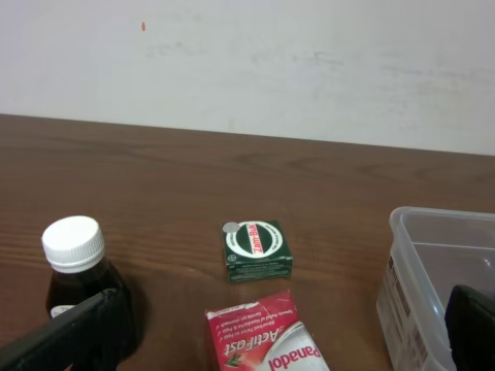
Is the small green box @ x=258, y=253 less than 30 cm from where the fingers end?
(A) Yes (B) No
A
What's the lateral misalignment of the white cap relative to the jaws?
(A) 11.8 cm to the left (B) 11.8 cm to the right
A
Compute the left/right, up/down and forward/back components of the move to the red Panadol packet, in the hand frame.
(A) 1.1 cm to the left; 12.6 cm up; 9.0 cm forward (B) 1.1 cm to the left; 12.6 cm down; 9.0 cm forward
B
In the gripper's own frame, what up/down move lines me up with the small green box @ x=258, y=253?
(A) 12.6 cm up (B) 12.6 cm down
B
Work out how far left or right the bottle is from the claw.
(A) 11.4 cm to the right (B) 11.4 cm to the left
B
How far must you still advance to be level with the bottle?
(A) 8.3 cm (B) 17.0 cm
A
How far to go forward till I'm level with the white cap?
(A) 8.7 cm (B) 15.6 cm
A
